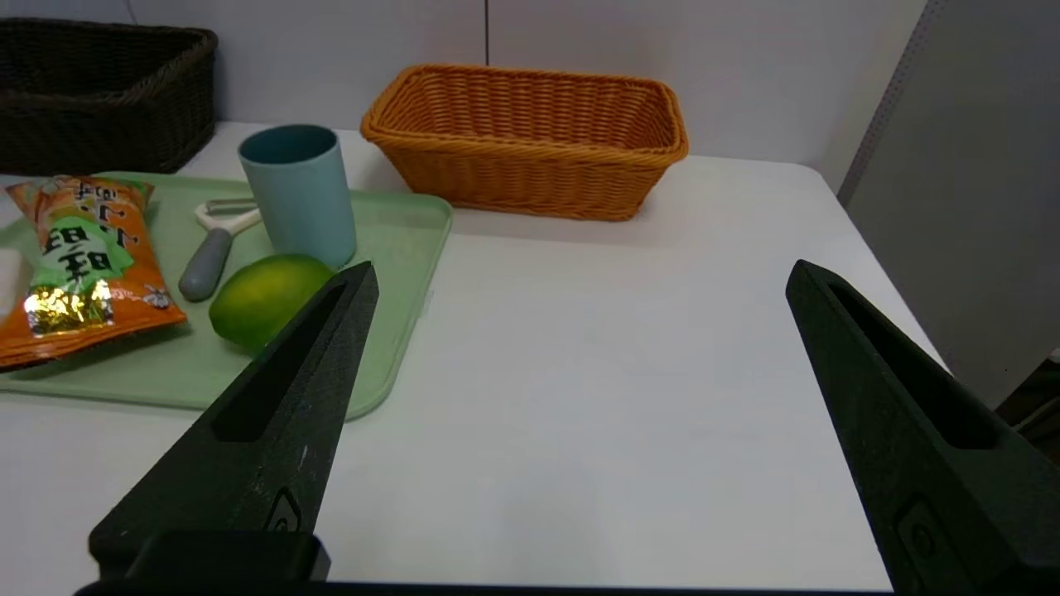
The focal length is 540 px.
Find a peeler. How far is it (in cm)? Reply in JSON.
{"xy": [200, 278], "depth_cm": 40.6}
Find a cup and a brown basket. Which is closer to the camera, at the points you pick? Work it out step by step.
Cup: at (310, 212), depth: about 40.2 cm
Brown basket: at (535, 170), depth: about 47.9 cm
Compare the depths: 40.2 < 47.9
Answer: cup
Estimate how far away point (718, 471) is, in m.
0.32
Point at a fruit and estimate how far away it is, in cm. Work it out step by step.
Position in the image: (270, 288)
Opposite edges: (224, 338), (301, 255)
Span in the image = sqrt((301 - 224)^2 + (338 - 255)^2) = 113 px
Physical span: about 7.2 cm
Depth = focal length * physical span / span in the image = 540 * 7.2 / 113 = 34.4 cm
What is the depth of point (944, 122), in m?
0.65
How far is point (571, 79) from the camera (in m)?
0.58
